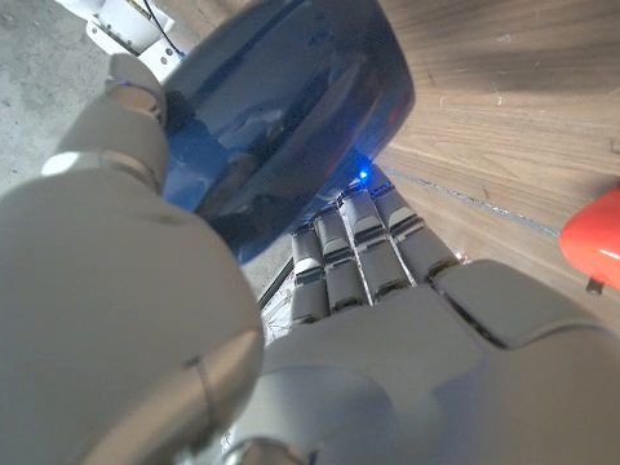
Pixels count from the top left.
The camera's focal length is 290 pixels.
**Give me the depth of the spot at pixel (x=269, y=261). In millimeters, please.**
1140mm

**depth of the spot at pixel (x=163, y=53)
In millimeters, please.**
394mm

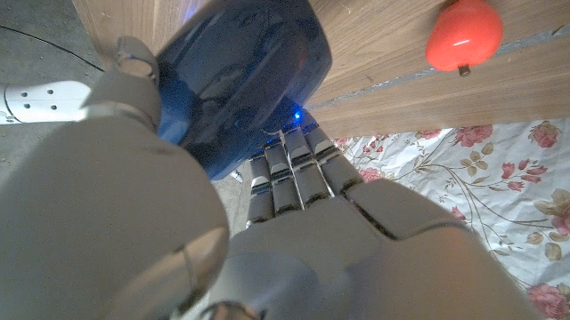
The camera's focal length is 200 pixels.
**Give me the depth of the spot at pixel (x=419, y=60). In millimeters, please.**
289mm

**depth of the spot at pixel (x=435, y=170)
In millimeters, please.**
500mm

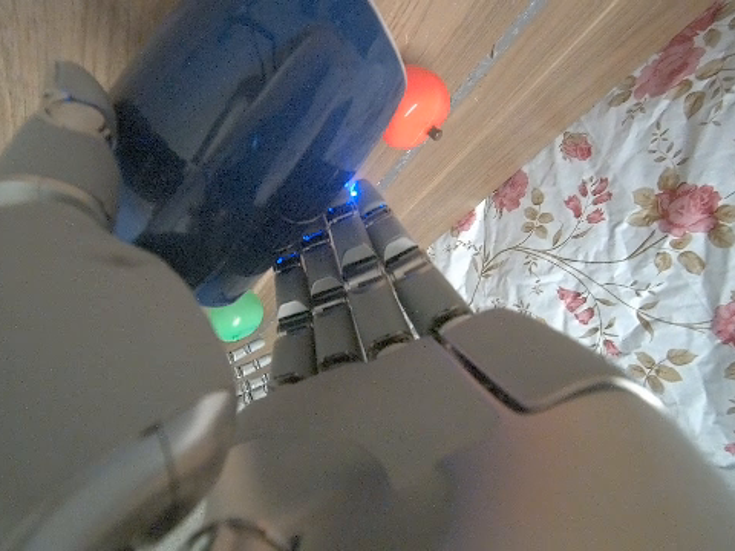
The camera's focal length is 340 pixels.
**Give me the depth of the spot at pixel (x=646, y=22). In millimeters, please.**
415mm

**depth of the spot at pixel (x=2, y=37)
In millimeters, please.**
150mm

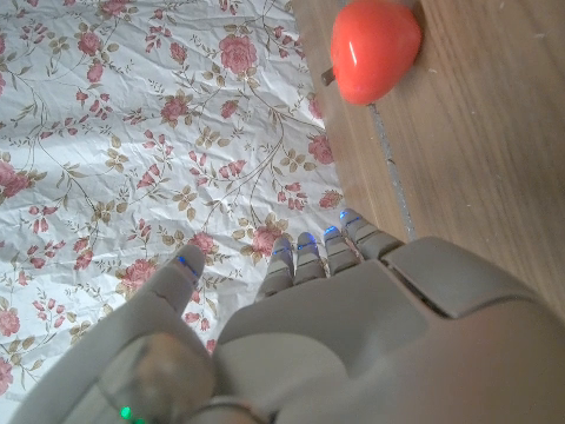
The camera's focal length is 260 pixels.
**Give me the depth of the spot at pixel (x=4, y=178). In millimeters, please.**
603mm

**depth of the spot at pixel (x=107, y=171)
In millimeters, please.**
576mm

